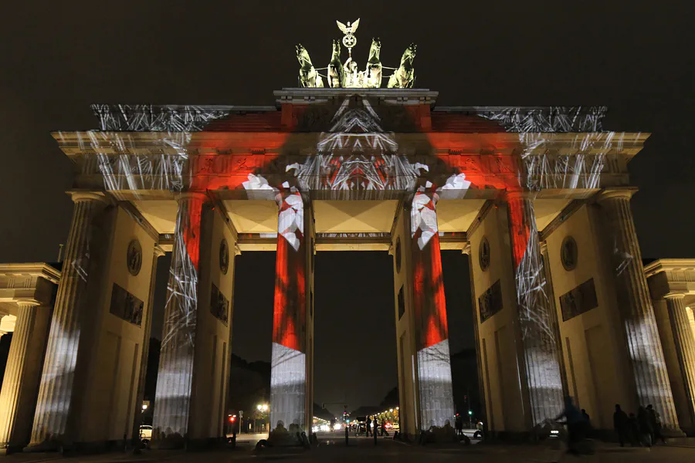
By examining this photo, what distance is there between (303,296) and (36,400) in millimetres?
12528

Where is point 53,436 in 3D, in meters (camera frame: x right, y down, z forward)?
(-10.80, 7.53, 18.28)

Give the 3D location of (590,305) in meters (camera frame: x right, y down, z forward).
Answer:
(11.36, 3.45, 23.27)

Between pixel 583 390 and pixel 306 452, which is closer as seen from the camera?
pixel 306 452

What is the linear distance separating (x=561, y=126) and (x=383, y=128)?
8.61 meters

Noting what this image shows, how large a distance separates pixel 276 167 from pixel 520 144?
1120 centimetres

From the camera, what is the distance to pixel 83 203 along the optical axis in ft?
71.0

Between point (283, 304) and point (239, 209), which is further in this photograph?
point (239, 209)

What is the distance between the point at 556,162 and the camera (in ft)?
75.4

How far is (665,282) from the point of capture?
23156mm

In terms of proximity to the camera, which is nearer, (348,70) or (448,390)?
(448,390)

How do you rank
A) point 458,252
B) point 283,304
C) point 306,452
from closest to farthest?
point 306,452
point 283,304
point 458,252

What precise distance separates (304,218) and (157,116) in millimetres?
8505

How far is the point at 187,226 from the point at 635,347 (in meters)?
19.4

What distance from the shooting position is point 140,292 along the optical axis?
25781 mm

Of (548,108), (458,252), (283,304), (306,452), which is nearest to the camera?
(306,452)

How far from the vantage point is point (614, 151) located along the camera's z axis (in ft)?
75.7

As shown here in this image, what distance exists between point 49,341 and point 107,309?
2592mm

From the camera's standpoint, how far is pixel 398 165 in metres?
22.6

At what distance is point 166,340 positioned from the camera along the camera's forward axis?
2000cm

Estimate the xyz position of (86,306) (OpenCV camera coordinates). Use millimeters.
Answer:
(-10755, 3107, 20531)

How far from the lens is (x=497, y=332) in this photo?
2409 cm

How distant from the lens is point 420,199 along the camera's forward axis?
22078mm
